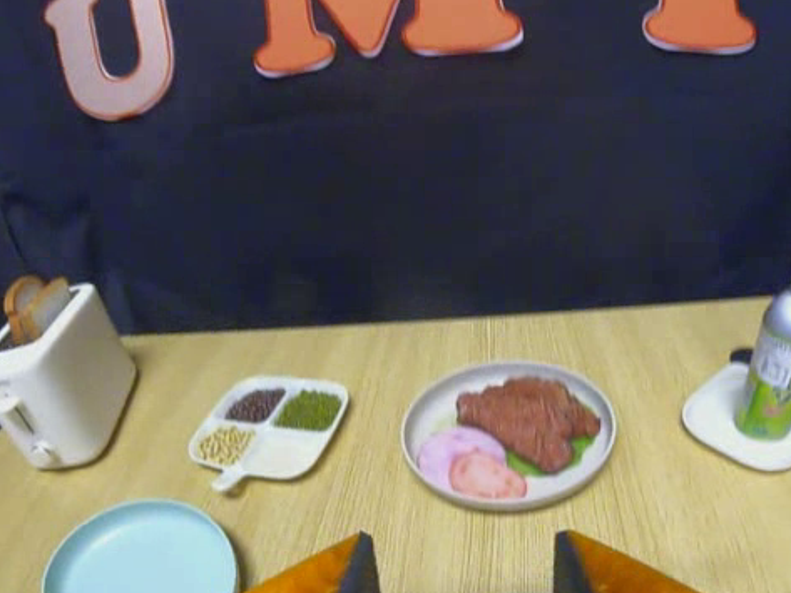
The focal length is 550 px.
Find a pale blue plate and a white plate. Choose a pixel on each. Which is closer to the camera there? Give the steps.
Pale blue plate: pixel (142, 567), depth ~ 38.6 cm
White plate: pixel (432, 416), depth ~ 56.4 cm
Compare the depths: 38.6 < 56.4
Closer to the camera: pale blue plate
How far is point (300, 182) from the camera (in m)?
0.74
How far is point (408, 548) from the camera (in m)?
0.42
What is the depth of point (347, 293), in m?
0.84
